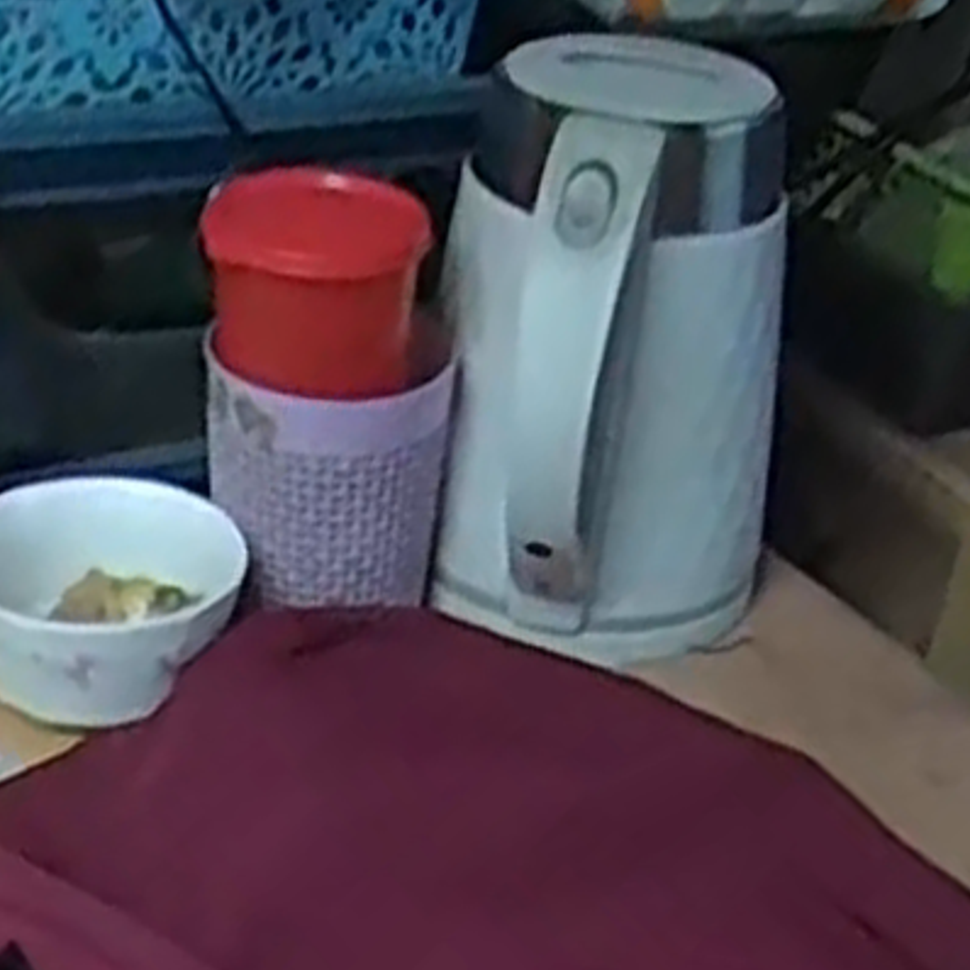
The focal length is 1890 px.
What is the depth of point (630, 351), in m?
0.65
